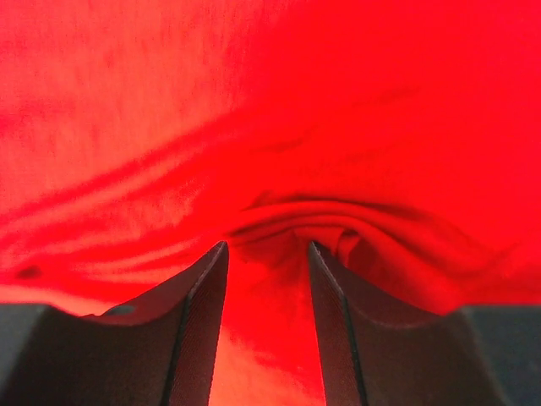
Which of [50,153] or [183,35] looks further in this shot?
[50,153]

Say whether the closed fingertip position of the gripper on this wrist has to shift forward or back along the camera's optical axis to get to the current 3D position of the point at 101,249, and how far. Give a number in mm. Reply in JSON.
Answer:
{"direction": "forward", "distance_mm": 29}

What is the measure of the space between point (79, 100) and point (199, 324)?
0.13 meters

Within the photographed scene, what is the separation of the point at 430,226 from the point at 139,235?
0.440 ft

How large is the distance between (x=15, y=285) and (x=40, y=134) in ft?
0.31

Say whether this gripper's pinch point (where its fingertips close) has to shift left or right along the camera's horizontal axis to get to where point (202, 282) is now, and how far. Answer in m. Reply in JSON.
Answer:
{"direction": "left", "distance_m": 0.019}

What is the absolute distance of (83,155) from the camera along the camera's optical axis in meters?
0.17

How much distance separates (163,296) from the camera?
85mm

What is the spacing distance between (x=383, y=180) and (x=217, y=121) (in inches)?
2.82

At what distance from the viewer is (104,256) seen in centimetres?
17.9

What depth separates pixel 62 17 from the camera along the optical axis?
15.0 centimetres

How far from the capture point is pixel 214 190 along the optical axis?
150 mm

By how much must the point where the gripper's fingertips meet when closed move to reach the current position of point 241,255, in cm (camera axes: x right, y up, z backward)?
(-1.2, -0.3, -0.6)

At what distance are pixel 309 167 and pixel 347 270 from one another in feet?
0.15

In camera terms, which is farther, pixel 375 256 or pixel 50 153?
pixel 50 153

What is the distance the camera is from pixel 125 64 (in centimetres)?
14.8

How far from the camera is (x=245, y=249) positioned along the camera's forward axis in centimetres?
15.5

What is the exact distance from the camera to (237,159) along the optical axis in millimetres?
144

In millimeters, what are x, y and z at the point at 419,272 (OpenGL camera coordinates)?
(60, -26, -133)

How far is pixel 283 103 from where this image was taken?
0.13m

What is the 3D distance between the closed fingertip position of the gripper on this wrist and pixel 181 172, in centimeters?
5.3

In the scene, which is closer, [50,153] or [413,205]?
[413,205]

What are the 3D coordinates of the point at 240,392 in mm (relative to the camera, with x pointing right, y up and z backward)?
(-16, -100, -177)

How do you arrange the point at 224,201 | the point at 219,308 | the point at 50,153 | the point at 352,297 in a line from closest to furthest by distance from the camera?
the point at 352,297 < the point at 219,308 < the point at 224,201 < the point at 50,153

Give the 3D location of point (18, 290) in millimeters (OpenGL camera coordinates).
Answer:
(-153, -51, -198)

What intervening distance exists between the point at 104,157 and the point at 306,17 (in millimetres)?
115

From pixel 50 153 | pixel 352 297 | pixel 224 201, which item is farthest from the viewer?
pixel 50 153
